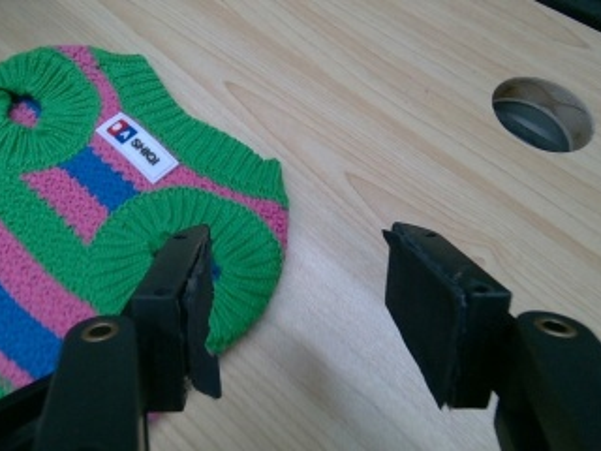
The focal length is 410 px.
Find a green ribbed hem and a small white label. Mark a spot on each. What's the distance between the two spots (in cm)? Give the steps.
Green ribbed hem: at (220, 158), depth ≈ 17.6 cm
Small white label: at (124, 134), depth ≈ 17.7 cm
Difference in the image plane ≈ 4.3 cm
Depth difference = 17.7 - 17.6 = 0.1 cm
Straight-line distance = √(difference in the image plane² + depth difference²) = √(4.3² + 0.1²) = 4.3 cm
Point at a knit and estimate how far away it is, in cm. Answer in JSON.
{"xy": [21, 220], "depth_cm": 15.6}
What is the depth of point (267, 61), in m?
0.207
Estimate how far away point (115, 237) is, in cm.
15.3
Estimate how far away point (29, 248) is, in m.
0.150
